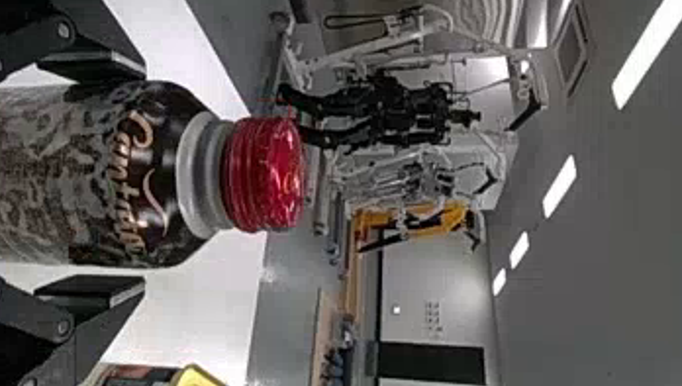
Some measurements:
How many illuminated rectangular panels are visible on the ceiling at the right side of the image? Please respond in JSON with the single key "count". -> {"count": 4}
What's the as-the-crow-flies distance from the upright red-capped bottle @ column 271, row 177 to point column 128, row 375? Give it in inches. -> 7.0 in
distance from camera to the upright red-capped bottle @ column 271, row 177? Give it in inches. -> 5.5 in
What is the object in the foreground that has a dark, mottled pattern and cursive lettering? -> A bottle
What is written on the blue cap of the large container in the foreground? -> The cap is red, not blue, and no writing is legible on it.
